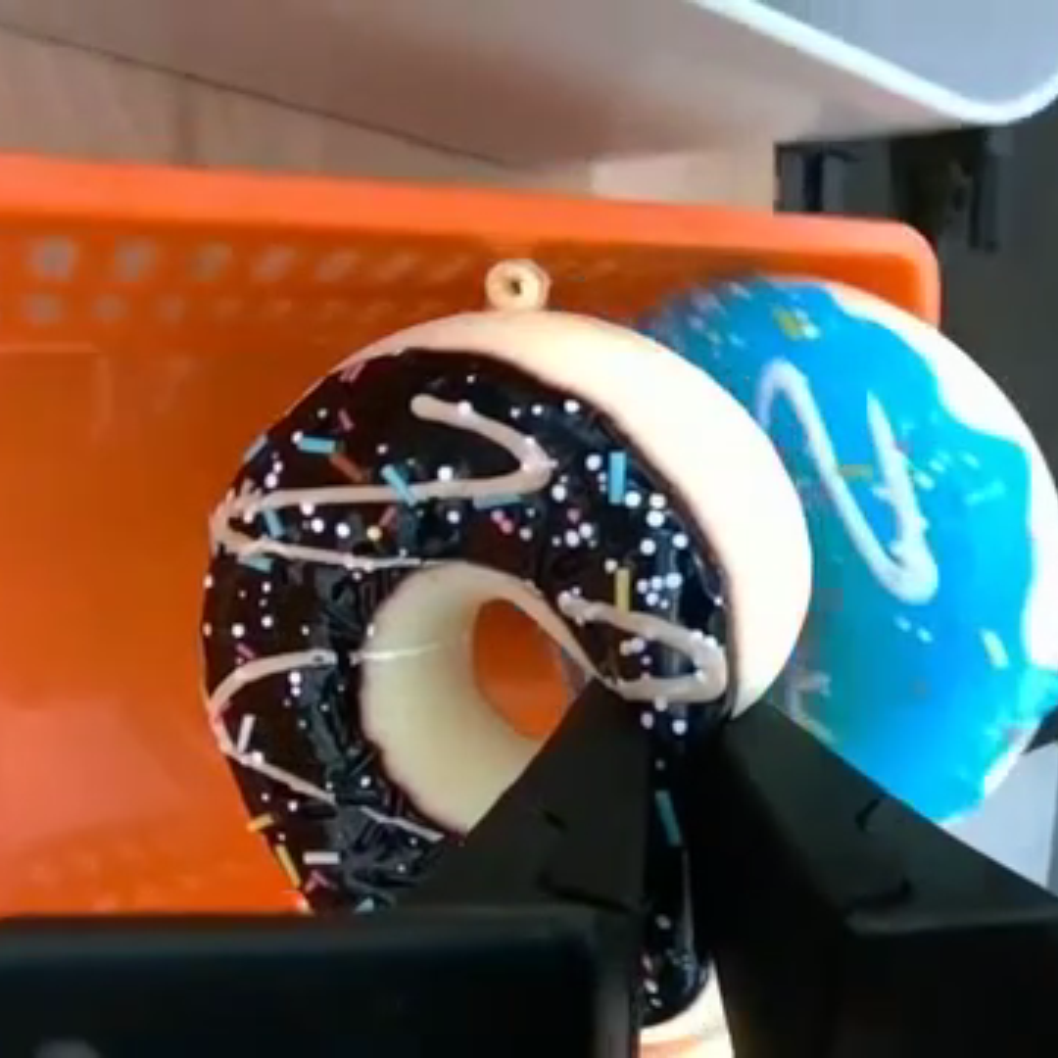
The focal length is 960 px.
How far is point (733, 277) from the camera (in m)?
0.121
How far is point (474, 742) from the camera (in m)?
0.111
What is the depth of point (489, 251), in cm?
10.3
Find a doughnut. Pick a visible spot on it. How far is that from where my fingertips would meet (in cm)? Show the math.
Where the fingertips would meet: at (657, 705), depth ~ 11.0 cm
Doughnut: at (924, 680), depth ~ 10.7 cm
Forward = object depth - fingertip depth = 10.7 - 11.0 = -0.3 cm
Right of the fingertips ~ 3.0 cm
Down from the fingertips ~ -0.3 cm
Total distance = sqrt(forward**2 + right**2 + down**2) = sqrt((-0.3)**2 + 3.0**2 + (-0.3)**2) = 3.0 cm
